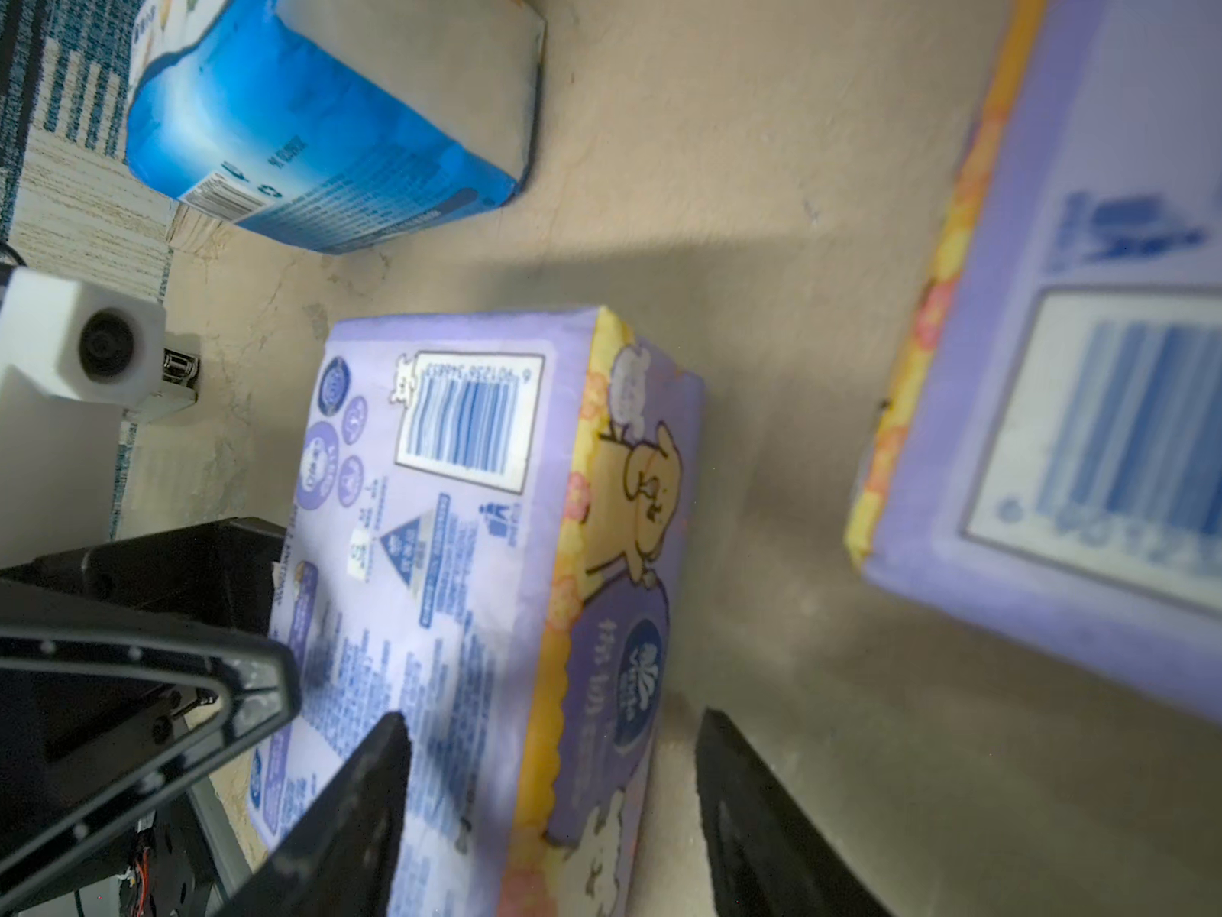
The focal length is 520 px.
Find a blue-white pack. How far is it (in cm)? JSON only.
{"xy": [334, 122], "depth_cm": 14.3}
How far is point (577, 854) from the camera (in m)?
0.103
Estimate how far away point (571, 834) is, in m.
0.100
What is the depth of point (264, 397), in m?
0.311
